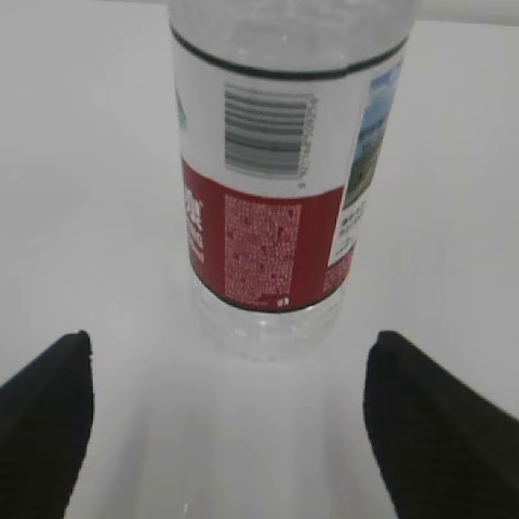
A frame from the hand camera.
> Please find the distance between the bottle at 278,184 and the gripper's fingertips. Round it.
The bottle at 278,184 is located 5 centimeters from the end effector's fingertips.
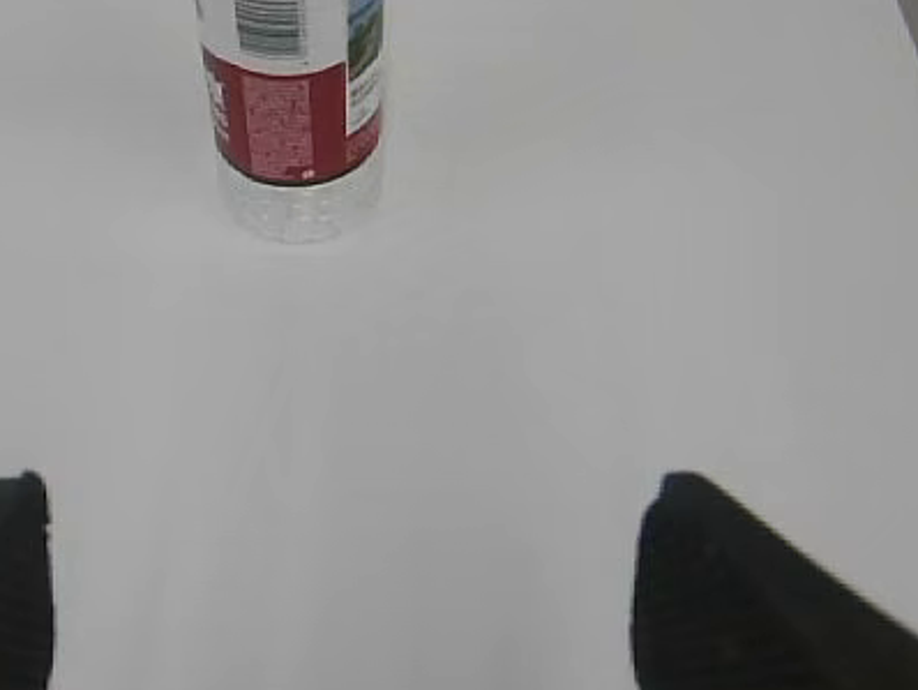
> Please find the distance between the bottle at 287,19 and the gripper's fingertips. Round it.
The bottle at 287,19 is located 25 centimeters from the end effector's fingertips.
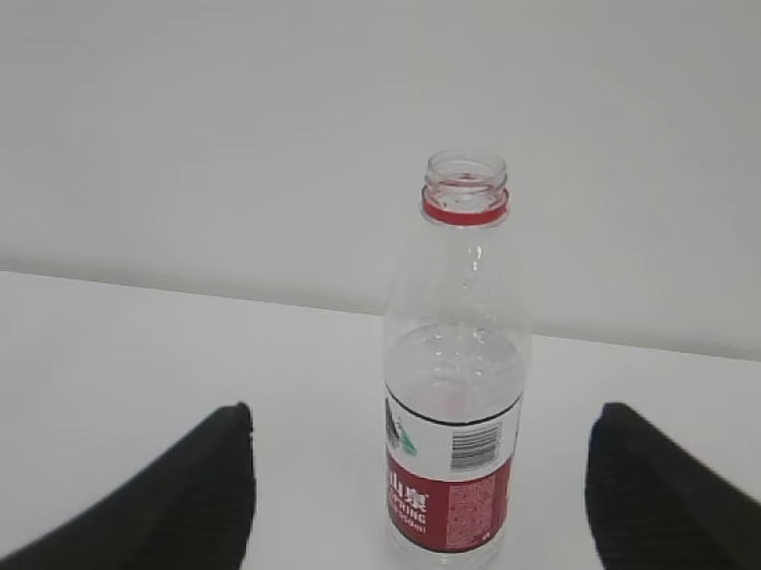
> Please find the distance between the bottle at 454,436 and the gripper's fingertips. Round it.
The bottle at 454,436 is located 15 centimeters from the end effector's fingertips.
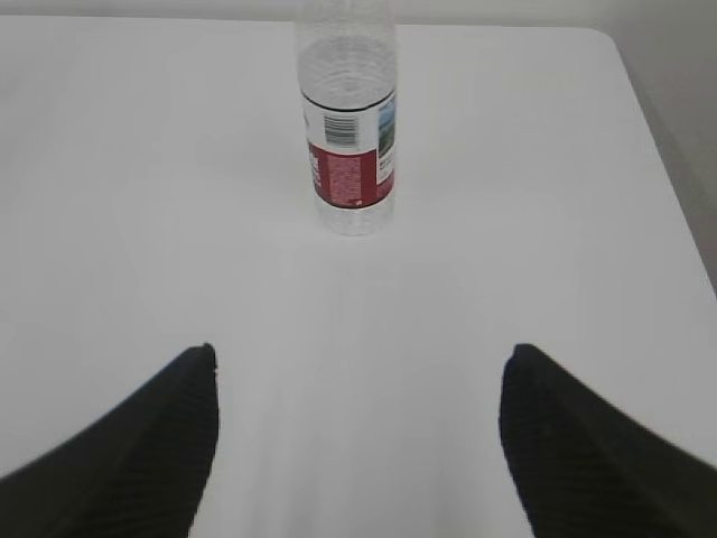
> Please find the distance between the bottle at 348,135 and the gripper's fingertips. Round it.
The bottle at 348,135 is located 25 centimeters from the end effector's fingertips.
